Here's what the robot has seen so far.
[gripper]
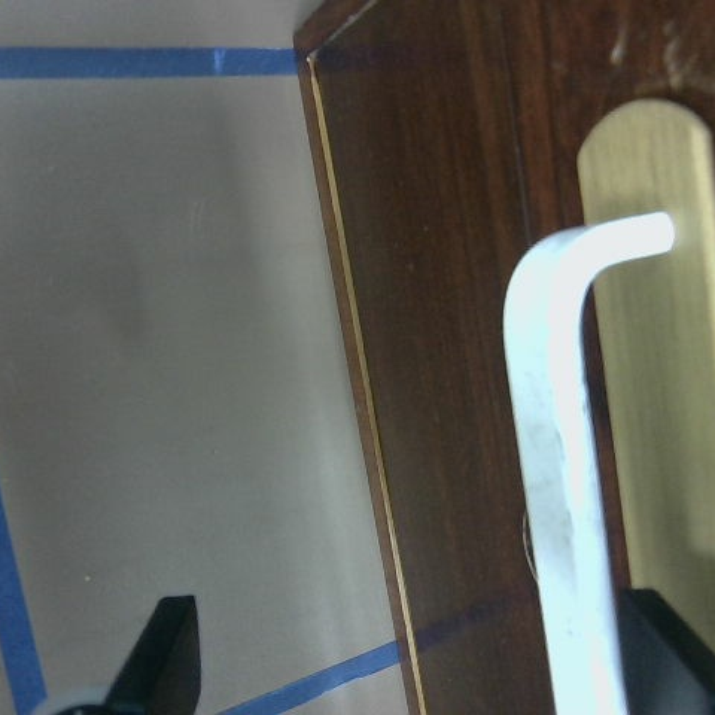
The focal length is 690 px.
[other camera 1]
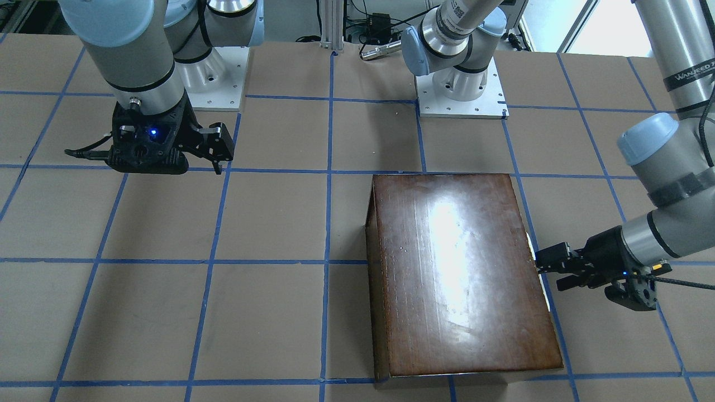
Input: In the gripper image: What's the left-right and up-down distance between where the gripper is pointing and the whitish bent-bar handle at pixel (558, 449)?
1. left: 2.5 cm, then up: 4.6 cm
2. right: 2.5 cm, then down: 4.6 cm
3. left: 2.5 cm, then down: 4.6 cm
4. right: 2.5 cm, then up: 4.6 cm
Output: 4
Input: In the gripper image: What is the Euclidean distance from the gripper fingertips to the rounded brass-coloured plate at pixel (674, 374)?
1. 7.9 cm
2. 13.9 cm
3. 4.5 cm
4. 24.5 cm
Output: 1
